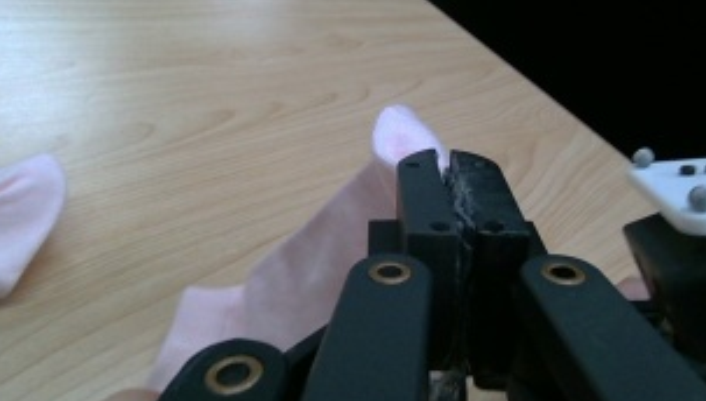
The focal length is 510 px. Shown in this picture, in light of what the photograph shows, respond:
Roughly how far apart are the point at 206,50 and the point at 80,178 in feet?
0.48

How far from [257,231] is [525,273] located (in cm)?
19.7

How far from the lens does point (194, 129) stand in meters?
0.29

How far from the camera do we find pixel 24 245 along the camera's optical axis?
0.20 metres

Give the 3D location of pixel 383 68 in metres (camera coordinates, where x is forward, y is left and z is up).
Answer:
(0.422, -0.026, 0.111)

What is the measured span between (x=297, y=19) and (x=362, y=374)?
1.375ft

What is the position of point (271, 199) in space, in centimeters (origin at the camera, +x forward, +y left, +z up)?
(27.4, 4.3, 0.1)

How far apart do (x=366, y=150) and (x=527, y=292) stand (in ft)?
0.88

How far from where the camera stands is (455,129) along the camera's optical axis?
391mm

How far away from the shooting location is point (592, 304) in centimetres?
6.5

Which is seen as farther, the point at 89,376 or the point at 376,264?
the point at 89,376

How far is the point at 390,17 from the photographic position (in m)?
0.51

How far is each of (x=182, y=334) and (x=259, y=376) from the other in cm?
15.7

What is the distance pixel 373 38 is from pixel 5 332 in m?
0.36

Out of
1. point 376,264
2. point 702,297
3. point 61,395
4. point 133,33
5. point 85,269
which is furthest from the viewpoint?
point 133,33

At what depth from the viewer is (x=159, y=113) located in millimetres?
293

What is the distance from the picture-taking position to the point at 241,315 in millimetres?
214

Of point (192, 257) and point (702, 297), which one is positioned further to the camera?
point (192, 257)

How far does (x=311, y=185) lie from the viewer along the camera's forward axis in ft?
0.96

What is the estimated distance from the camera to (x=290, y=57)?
0.39 m

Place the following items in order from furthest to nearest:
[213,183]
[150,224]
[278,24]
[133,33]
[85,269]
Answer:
[278,24] → [133,33] → [213,183] → [150,224] → [85,269]

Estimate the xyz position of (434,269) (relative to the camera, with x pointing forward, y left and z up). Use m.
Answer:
(0.081, -0.013, -0.011)
